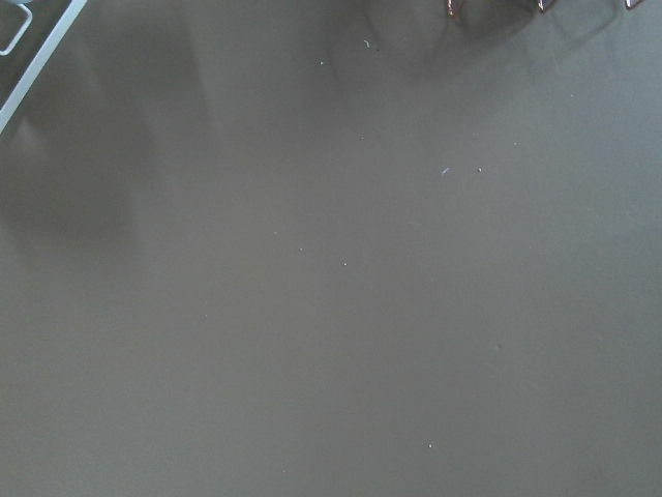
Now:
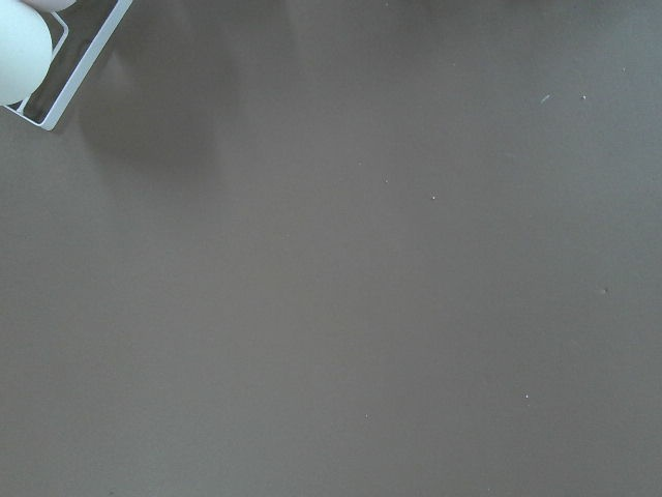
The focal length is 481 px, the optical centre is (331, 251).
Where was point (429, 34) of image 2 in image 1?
[339, 108]
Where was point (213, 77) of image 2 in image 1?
[128, 146]
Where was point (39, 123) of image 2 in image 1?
out of view
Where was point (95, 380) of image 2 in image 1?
[12, 451]
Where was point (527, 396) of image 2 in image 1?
[430, 445]
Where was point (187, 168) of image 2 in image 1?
[103, 237]
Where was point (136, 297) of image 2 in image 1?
[52, 367]
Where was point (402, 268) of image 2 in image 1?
[316, 331]
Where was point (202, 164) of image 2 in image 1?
[117, 233]
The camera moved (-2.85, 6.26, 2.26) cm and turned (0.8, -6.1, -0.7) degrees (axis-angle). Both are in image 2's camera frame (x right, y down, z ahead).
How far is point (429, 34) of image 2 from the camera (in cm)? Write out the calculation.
Same point in image 1: (339, 108)
Lens distortion: small
Corrected for the turn = (339, 108) rotated by (-0.8, 6.1, 0.7) degrees = (392, 115)
Parallax in y = 115 - 34 = 81 px
Pixels from centre = 115 - 251 = -136 px
Depth = (focal length * move down - pixels from centre * move ahead) / parallax = (481 * 6.26 - (-136) * 2.26) / 81 = (3011.06 - (-307.36)) / 81 = 3318.42 / 81 = 41.0 cm
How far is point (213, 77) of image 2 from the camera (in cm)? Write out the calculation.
Same point in image 1: (128, 146)
Lens distortion: small
Corrected for the turn = (128, 146) rotated by (-0.8, 6.1, 0.7) degrees = (188, 155)
Parallax in y = 155 - 77 = 78 px
Pixels from centre = 155 - 251 = -96 px
Depth = (focal length * move down - pixels from centre * move ahead) / parallax = (481 * 6.26 - (-96) * 2.26) / 78 = (3011.06 - (-216.96)) / 78 = 3228.02 / 78 = 41.4 cm
